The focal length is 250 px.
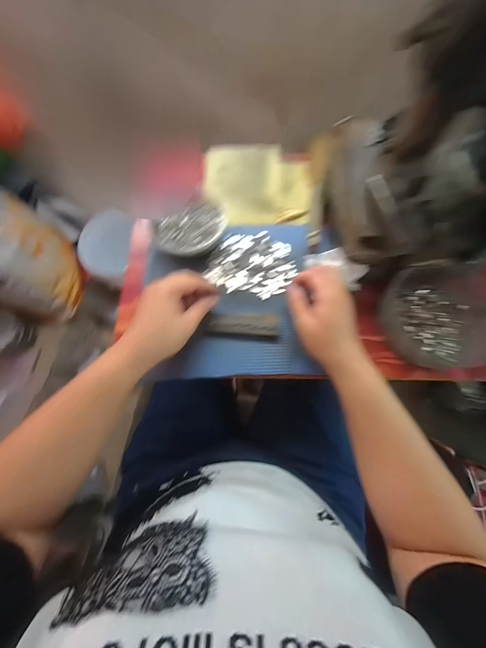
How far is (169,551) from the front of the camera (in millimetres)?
185

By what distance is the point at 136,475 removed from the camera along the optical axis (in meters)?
0.445

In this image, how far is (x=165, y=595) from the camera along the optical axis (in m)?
0.162

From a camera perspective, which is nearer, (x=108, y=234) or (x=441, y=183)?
(x=441, y=183)

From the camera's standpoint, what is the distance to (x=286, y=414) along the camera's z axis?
1.539ft

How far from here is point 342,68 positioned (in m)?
0.388

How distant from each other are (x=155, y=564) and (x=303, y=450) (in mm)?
321

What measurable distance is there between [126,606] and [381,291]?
0.392 m

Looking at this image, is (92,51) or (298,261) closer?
(298,261)

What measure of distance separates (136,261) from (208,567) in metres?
0.368

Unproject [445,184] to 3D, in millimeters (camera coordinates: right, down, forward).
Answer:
(245, -169, 301)

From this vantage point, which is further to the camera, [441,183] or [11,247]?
[11,247]

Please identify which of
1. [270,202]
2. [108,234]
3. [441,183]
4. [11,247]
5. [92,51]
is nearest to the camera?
[441,183]

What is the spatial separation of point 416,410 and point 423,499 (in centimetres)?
103.0

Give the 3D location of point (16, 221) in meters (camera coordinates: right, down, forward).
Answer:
(-0.632, -0.287, 0.693)

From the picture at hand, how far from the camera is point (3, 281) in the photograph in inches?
27.55

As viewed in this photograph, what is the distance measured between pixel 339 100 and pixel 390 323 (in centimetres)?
37.6

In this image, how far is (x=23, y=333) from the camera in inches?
32.27

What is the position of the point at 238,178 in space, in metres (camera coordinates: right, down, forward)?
(-0.007, -0.246, 0.419)

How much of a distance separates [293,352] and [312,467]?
0.793 feet

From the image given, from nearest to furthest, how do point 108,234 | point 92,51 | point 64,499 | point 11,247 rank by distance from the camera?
point 64,499
point 92,51
point 11,247
point 108,234

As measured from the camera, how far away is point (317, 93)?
0.409 metres

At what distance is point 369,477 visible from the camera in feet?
0.913
